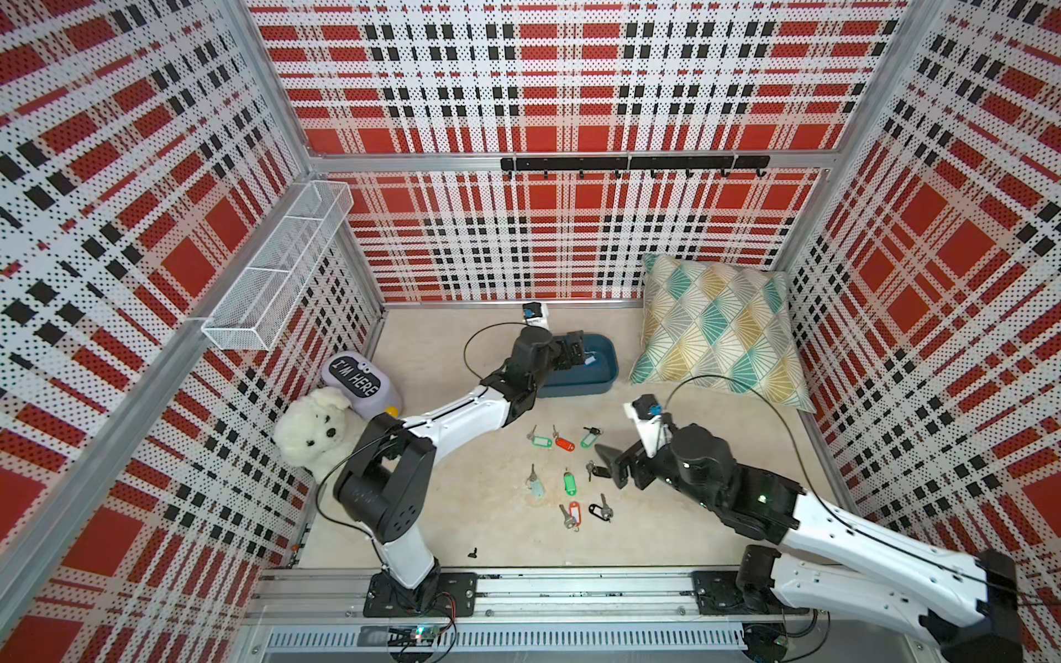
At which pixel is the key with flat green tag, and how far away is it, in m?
(543, 442), 0.949 m
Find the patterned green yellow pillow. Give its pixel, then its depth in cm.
(693, 328), 96.8 cm
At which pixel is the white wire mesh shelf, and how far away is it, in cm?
(255, 311), 70.1 cm
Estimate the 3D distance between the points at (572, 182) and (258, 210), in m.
0.66
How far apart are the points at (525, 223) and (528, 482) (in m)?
0.65
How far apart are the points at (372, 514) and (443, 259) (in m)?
0.84
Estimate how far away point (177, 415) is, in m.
0.61
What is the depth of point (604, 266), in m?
1.21
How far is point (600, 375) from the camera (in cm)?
109.8
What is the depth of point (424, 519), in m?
0.85
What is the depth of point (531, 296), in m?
1.28
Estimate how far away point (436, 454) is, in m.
0.48
